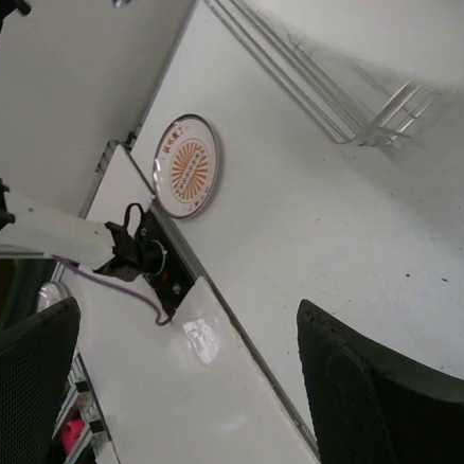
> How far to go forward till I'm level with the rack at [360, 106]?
The fingertips would come level with the rack at [360, 106] after a forward move of 37.3 cm.
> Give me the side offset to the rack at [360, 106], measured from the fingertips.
The left/right displacement of the rack at [360, 106] relative to the tool tip is 19.0 cm to the right.
